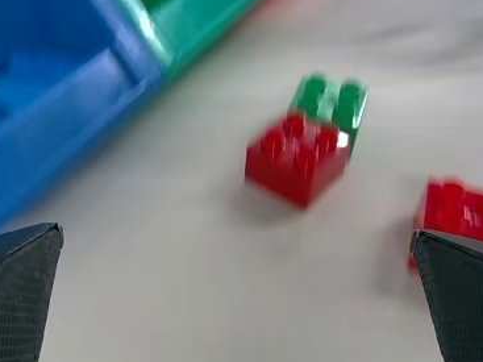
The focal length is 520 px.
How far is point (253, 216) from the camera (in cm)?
21.5
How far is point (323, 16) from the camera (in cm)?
33.8
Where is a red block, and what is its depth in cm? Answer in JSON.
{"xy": [453, 207], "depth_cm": 18.6}
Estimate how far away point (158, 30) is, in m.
0.230
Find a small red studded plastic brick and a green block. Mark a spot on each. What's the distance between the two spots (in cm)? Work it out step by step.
Small red studded plastic brick: at (300, 154), depth ≈ 20.7 cm
Green block: at (327, 102), depth ≈ 24.1 cm
Difference across the image ≈ 3.4 cm
Depth difference = 24.1 − 20.7 = 3.4 cm
Distance = √(difference across the image² + depth difference²) = √(3.4² + 3.4²) = 4.8 cm
